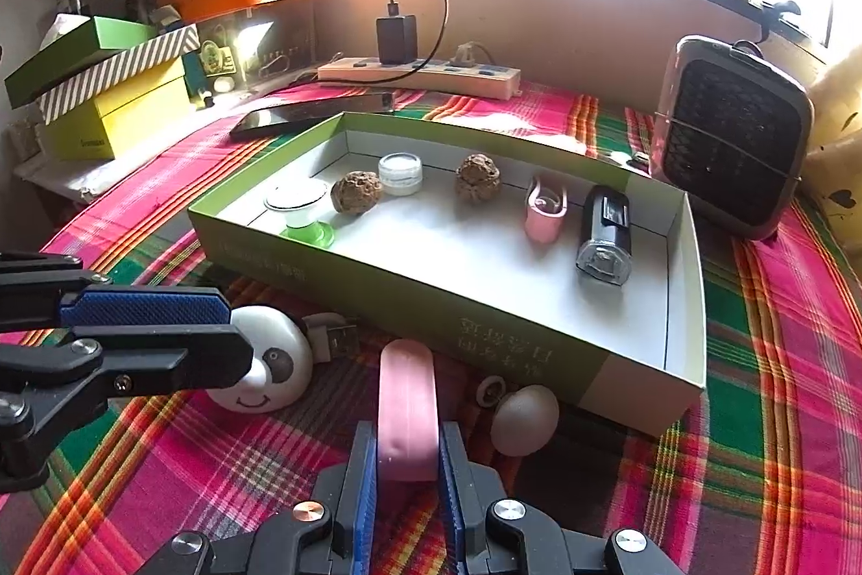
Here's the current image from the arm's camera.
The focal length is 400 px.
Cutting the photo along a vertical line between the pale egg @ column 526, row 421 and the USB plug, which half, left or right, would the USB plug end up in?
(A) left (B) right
A
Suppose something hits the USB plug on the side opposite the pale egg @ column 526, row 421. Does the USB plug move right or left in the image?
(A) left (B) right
B
